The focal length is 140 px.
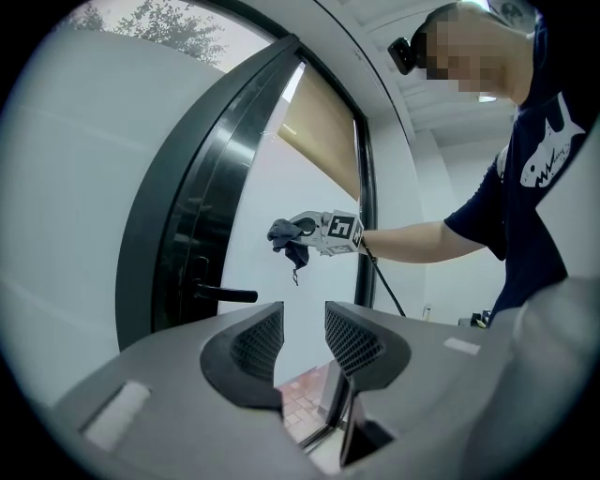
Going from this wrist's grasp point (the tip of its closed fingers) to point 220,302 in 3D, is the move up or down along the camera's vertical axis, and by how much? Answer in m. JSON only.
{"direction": "down", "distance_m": 0.088}

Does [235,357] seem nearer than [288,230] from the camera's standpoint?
Yes

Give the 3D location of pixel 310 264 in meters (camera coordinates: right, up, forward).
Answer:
(0.035, -0.091, 0.482)

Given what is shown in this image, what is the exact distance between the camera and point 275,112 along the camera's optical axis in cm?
38.6

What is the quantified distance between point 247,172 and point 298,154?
23.4cm

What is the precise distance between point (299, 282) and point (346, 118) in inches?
42.20

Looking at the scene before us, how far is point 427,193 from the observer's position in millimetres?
1016

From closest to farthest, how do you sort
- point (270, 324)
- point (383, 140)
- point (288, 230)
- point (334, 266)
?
point (270, 324)
point (288, 230)
point (334, 266)
point (383, 140)

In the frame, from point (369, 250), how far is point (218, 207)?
0.371 meters

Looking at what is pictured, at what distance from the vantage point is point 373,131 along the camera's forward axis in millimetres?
960

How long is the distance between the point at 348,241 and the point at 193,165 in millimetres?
327

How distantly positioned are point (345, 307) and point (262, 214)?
324mm

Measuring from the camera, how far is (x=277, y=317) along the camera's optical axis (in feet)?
0.333

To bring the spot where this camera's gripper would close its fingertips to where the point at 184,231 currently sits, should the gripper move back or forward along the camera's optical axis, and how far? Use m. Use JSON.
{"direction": "forward", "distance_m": 0.092}

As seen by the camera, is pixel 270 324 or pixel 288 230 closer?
pixel 270 324

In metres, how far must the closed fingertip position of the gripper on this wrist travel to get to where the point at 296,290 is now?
0.343

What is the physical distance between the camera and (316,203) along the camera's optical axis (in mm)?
518

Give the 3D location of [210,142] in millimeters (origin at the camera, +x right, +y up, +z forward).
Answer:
(-183, 194, 226)

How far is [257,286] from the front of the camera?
0.345m

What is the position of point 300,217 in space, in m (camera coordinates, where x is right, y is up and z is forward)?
(-0.001, 0.056, 0.364)

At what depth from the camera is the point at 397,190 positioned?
2.606ft

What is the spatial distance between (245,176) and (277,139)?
0.638ft

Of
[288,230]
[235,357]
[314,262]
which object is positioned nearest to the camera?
[235,357]

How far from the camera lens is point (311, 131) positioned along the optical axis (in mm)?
506

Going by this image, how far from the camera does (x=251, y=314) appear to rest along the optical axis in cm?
8.6

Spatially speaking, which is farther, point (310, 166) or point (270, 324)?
point (310, 166)

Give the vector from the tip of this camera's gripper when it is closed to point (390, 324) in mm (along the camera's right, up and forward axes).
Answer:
(42, 5, -46)
